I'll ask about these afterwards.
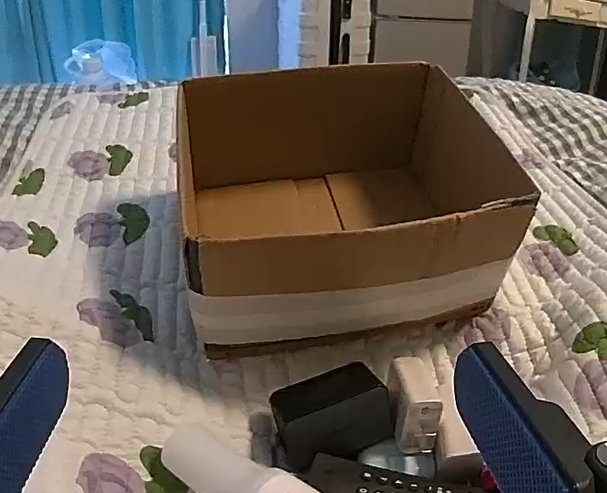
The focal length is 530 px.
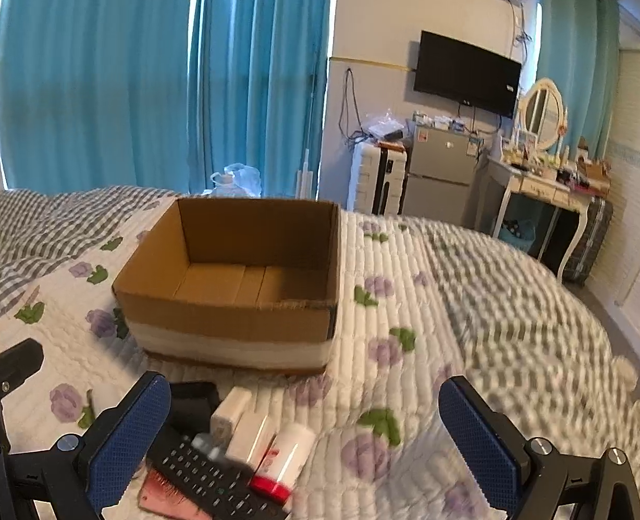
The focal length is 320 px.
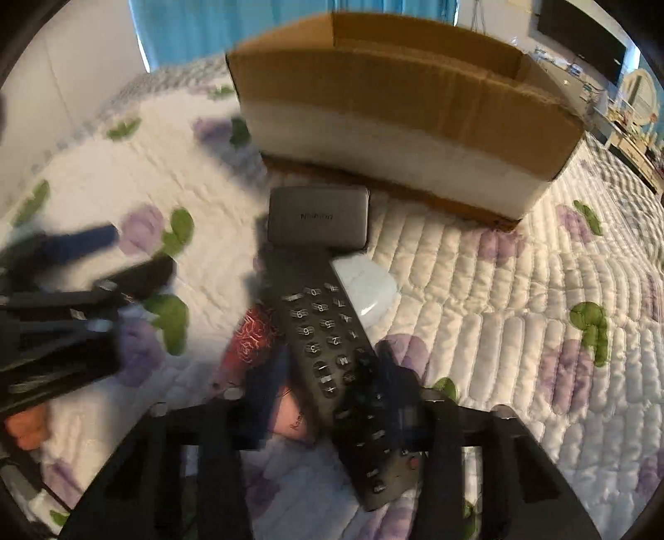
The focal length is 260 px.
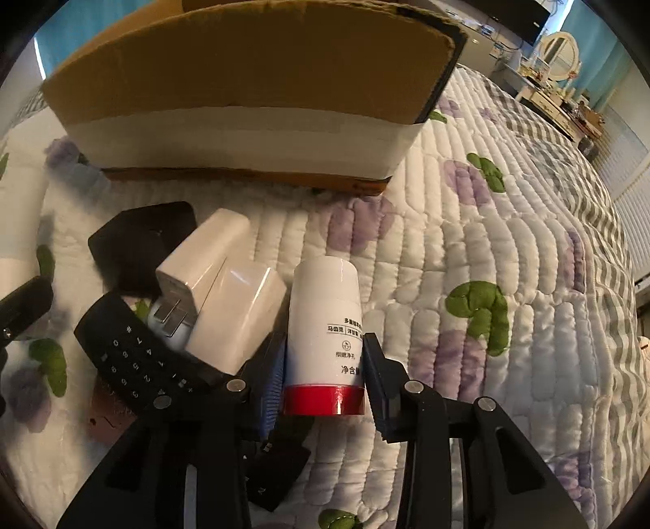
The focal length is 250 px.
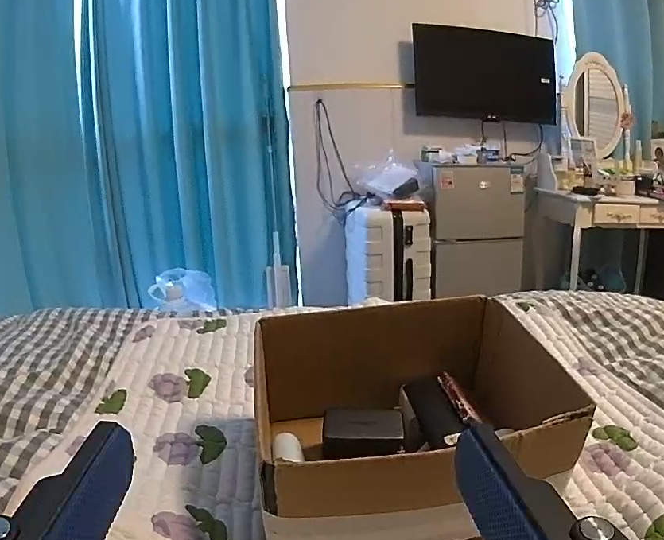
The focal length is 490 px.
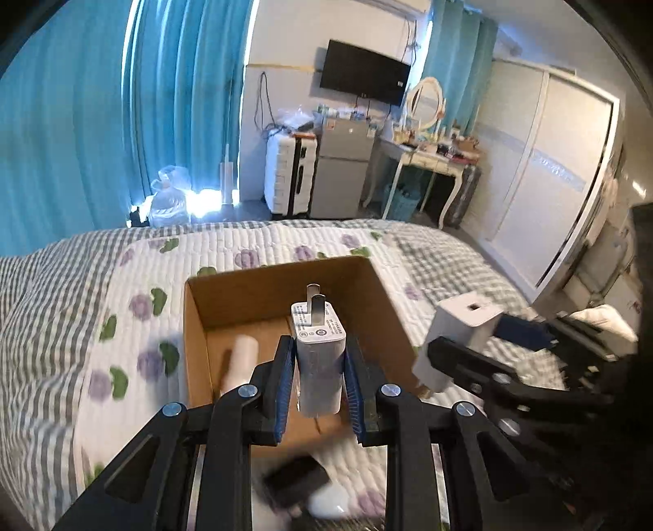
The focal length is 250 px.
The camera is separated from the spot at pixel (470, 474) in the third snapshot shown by 8.7 centimeters.
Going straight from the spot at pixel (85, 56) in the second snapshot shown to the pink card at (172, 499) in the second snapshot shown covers 152.7 centimeters.
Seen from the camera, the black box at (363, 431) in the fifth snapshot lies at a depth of 36.7 centimeters.
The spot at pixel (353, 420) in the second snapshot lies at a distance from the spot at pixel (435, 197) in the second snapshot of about 173.5 centimeters.
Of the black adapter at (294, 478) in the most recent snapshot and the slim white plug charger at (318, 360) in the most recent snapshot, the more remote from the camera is the black adapter.
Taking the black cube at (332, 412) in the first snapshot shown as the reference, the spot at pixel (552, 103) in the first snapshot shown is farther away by 31.3 centimeters.
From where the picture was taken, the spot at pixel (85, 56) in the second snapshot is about 86.7 centimeters away.
